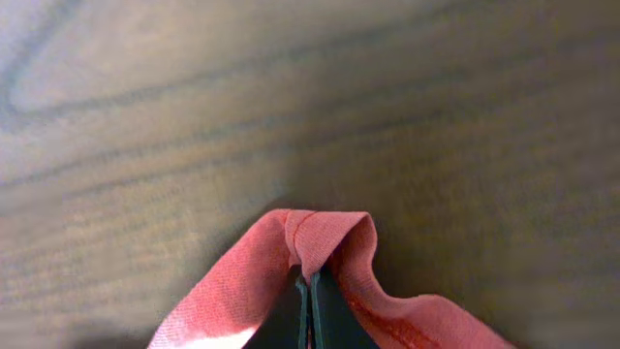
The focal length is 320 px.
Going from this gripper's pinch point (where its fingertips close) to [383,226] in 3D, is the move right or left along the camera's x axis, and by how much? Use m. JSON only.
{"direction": "right", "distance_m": 0.023}

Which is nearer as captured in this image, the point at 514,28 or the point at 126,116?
the point at 514,28

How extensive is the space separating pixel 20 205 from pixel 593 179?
0.668 ft

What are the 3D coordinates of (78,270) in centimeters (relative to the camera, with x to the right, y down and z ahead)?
(-9.3, 4.0, 12.7)

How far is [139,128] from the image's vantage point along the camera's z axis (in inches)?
4.54

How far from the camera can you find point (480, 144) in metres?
0.08

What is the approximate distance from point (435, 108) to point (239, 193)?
0.215 ft

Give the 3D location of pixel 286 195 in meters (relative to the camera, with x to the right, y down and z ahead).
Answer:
(-0.007, 0.007, 0.100)

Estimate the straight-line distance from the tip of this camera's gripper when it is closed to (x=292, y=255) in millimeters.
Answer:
11

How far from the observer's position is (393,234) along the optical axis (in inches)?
3.61

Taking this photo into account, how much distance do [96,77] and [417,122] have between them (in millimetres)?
119

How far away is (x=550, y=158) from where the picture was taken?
0.08 meters

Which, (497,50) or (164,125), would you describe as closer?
(497,50)

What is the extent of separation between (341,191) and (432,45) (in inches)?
1.90

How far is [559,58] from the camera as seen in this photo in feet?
0.26

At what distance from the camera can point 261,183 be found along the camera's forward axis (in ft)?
0.34

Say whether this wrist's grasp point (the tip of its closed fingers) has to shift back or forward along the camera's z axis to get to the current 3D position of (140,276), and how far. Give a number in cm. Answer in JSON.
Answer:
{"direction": "forward", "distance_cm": 2.3}

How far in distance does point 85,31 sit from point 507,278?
166 mm

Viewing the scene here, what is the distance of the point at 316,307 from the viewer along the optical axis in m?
0.07

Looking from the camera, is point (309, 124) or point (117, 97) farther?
point (117, 97)

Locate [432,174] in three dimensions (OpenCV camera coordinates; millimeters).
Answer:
(35, 0, 88)

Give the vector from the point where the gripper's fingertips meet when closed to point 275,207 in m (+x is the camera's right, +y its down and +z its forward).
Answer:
(-0.010, -0.024, 0.007)

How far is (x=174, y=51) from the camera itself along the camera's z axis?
0.360 feet

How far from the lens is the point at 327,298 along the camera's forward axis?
0.231 feet

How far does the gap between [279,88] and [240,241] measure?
51 millimetres
